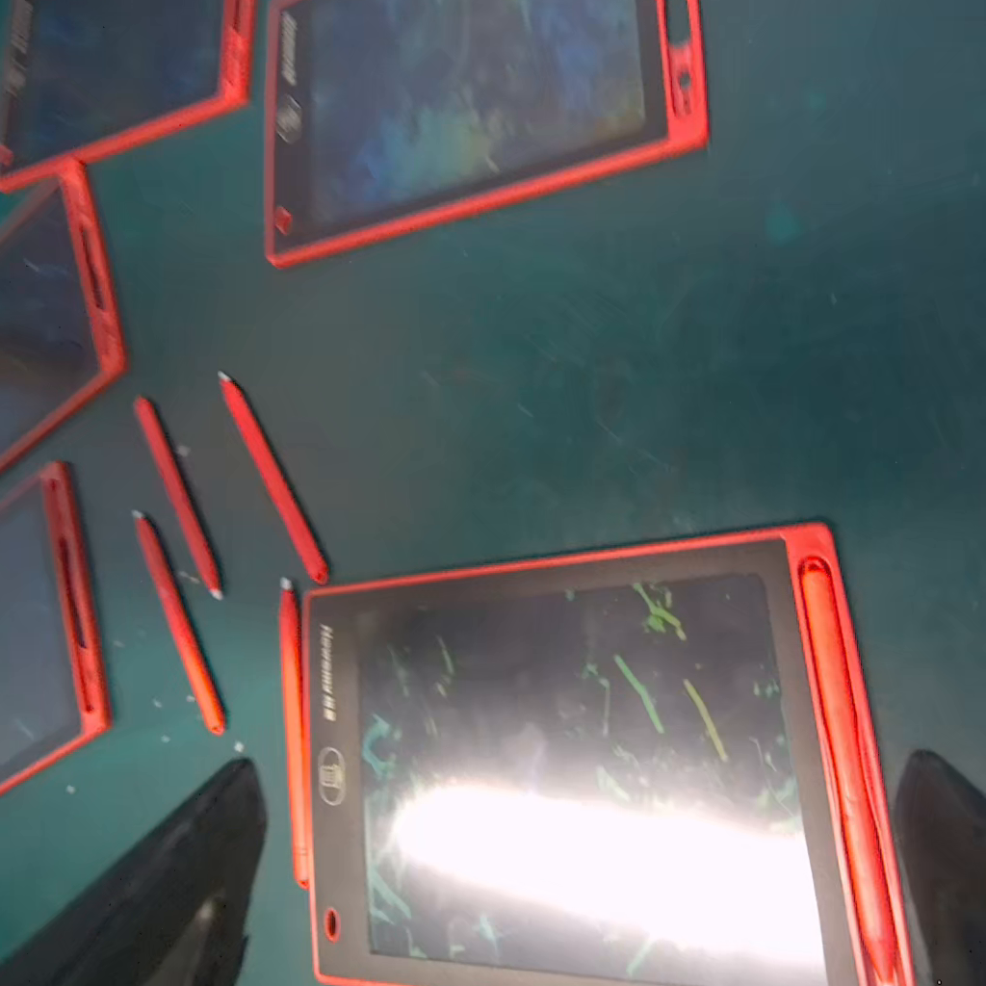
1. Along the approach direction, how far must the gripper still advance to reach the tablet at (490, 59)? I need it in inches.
About 11.0in
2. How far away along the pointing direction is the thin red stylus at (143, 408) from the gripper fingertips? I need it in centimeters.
About 25.6cm
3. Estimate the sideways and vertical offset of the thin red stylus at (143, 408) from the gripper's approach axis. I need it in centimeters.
Left by 23.2cm, then down by 5.8cm
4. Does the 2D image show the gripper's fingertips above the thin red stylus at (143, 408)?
No
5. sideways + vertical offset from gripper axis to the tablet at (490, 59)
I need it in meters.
Left by 0.038m, then up by 0.098m
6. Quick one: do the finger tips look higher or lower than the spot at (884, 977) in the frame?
Higher
